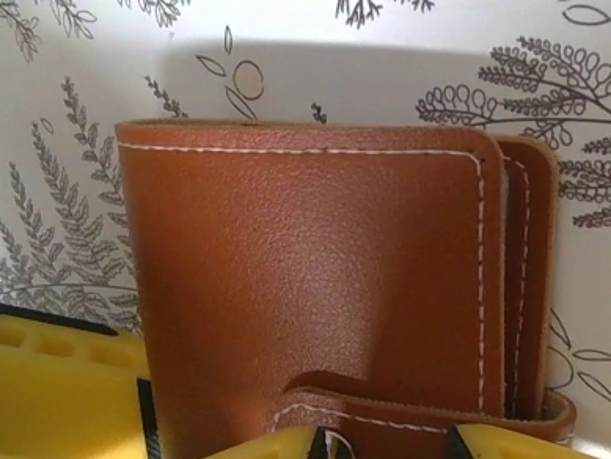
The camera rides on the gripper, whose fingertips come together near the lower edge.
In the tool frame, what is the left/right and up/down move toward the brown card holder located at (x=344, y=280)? 0.7 cm left / 2.4 cm up
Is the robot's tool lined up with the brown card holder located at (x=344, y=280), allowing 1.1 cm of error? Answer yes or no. No
